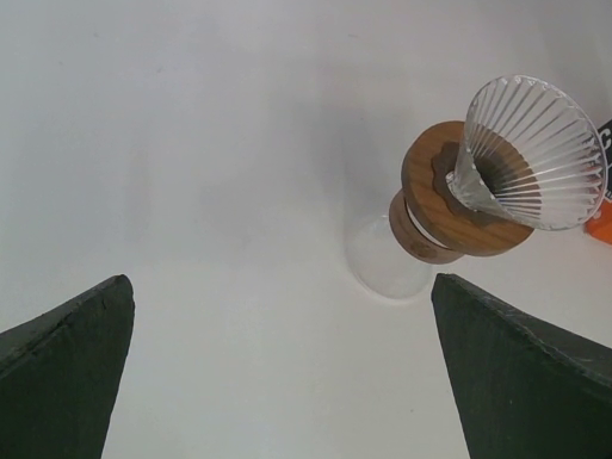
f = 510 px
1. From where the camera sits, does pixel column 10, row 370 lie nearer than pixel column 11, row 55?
yes
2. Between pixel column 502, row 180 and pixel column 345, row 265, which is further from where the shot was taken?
pixel column 345, row 265
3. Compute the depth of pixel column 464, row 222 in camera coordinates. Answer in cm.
33.5
